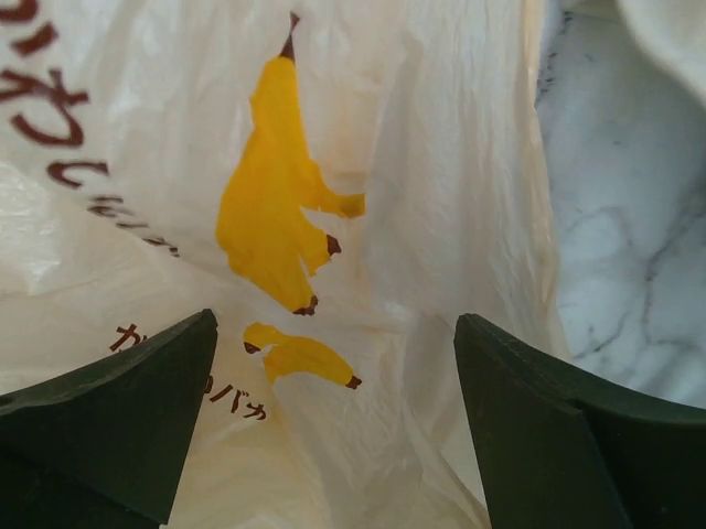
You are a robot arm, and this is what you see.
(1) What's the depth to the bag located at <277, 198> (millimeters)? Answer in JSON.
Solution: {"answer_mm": 171}
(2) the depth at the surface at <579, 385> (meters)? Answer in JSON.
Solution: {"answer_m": 0.083}
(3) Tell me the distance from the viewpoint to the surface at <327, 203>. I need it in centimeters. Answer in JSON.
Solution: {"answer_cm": 17.4}
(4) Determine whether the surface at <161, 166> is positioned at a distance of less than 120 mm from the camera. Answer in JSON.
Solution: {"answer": false}
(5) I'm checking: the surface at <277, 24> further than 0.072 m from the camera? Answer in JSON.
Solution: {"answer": true}
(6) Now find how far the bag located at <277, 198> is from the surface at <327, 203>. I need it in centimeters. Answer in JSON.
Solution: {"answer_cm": 2.0}
